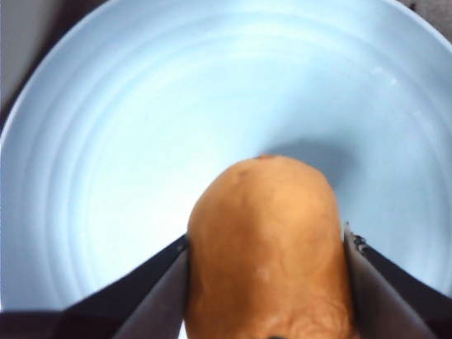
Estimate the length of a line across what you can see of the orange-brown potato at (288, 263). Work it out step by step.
True span ≈ 4.6 cm
Edge pixels: (190, 263), (345, 263)
Span in pixels = 345 - 190 = 155 px
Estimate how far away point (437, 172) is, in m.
0.15
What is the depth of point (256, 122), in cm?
15.9
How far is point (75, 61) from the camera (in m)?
0.15
